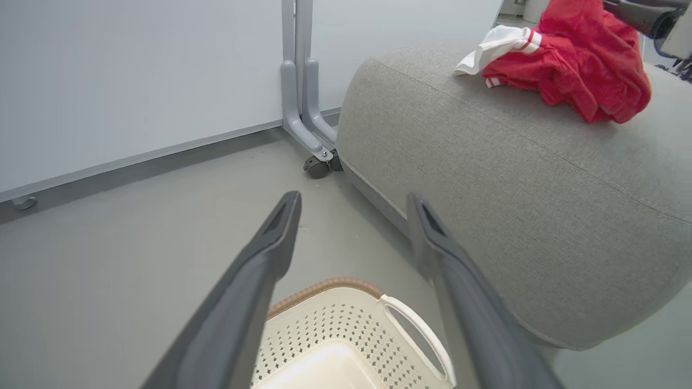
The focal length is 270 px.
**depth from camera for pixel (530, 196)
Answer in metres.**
Pixel (530, 196) sits about 0.307 m away.

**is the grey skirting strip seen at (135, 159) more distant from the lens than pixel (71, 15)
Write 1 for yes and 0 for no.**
1

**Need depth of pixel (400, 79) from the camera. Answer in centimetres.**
Roughly 42.7 cm.

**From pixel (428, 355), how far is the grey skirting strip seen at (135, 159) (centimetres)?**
Approximately 68.0 cm.

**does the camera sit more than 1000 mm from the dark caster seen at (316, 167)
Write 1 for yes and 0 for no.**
0

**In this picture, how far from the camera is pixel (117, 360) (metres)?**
About 0.356 m.

